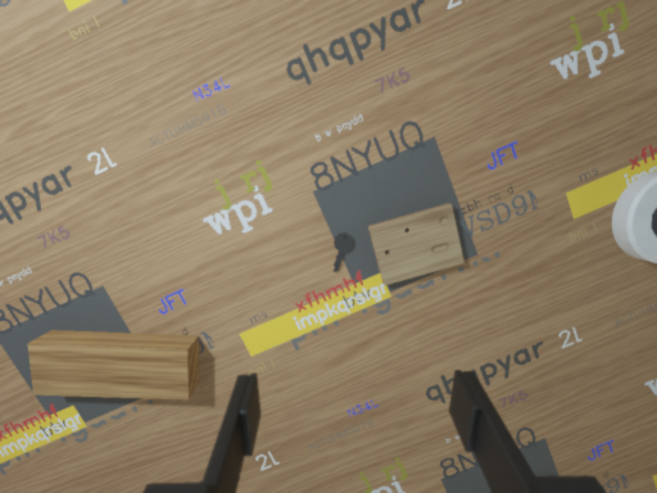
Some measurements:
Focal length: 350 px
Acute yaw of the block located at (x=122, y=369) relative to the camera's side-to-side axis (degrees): 3
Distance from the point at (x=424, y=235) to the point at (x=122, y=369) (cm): 31.5
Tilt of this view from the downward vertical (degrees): 11
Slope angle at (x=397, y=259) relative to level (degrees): 1
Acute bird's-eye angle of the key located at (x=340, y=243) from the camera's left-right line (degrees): 64
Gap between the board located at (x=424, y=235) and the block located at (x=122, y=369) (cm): 19.8
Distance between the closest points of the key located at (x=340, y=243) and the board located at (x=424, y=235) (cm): 1.8
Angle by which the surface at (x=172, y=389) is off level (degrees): 0
